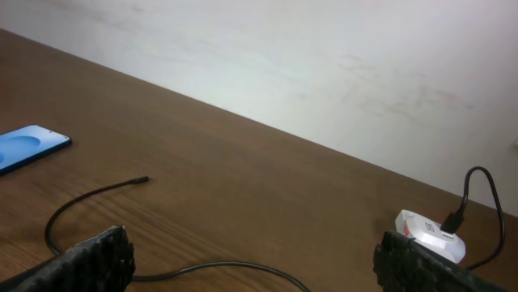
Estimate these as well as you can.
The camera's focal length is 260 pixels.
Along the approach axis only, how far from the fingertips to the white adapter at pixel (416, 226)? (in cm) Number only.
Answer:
19.0
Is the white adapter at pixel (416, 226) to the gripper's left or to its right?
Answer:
right
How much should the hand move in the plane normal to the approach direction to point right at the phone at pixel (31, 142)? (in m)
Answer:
left by 0.323, down by 0.079
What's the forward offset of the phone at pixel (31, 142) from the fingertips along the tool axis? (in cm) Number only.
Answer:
26.5
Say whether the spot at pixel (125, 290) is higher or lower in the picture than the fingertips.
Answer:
lower
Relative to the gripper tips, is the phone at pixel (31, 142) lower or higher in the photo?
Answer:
higher
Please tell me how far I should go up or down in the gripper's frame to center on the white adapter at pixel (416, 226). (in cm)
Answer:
down by 16.2
